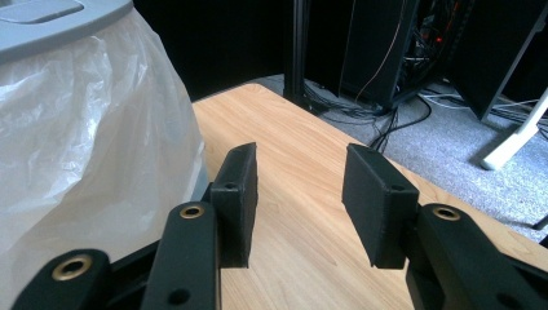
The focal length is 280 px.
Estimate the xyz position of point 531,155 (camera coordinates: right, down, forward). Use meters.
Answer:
(1.239, 0.002, 1.331)

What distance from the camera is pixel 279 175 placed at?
0.40 meters

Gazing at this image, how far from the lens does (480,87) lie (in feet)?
4.59

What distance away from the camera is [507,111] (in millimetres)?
1586

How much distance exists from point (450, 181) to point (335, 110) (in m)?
0.71

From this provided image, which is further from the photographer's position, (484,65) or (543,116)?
(543,116)

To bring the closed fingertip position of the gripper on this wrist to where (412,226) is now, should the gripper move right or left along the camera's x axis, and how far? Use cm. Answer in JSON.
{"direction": "right", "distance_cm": 2.8}

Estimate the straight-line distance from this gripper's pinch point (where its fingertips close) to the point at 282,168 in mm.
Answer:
300

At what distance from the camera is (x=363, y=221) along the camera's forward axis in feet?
0.29

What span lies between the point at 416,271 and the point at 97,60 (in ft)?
0.55

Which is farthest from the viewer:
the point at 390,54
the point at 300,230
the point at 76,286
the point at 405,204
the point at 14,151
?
the point at 390,54

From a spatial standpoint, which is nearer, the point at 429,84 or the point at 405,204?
the point at 405,204

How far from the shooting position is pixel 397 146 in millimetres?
1416

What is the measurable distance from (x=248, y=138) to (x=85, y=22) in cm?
34.0

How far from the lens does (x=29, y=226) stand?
0.398 ft

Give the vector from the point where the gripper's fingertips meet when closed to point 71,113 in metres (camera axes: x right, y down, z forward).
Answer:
(-0.105, -0.028, 0.020)

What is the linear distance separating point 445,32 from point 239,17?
1217 millimetres

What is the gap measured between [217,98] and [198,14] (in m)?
0.82

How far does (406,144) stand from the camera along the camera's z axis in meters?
1.43

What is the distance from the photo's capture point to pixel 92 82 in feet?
0.46

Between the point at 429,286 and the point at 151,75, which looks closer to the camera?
the point at 429,286

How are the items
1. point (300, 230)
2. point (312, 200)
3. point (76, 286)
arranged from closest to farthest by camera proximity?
point (76, 286)
point (300, 230)
point (312, 200)

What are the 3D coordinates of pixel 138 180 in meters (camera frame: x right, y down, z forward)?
(-0.092, 0.017, 0.193)

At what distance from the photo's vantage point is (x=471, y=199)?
1132 millimetres

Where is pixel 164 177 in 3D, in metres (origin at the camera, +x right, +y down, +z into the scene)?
(-0.086, 0.018, 0.222)

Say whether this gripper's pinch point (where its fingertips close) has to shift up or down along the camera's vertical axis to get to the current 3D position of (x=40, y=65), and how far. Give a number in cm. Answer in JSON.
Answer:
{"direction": "up", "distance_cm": 4.7}

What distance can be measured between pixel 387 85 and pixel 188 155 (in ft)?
4.79
